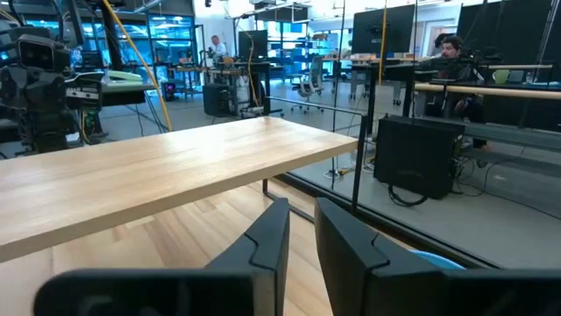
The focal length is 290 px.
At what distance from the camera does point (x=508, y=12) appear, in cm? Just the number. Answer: 218.4
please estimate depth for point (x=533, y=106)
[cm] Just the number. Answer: 188.7
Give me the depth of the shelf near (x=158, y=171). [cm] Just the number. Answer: 26.2
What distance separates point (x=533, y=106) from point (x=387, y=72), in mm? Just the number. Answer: 1003
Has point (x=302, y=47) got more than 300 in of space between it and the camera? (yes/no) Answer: no
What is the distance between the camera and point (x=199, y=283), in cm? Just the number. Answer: 3.6
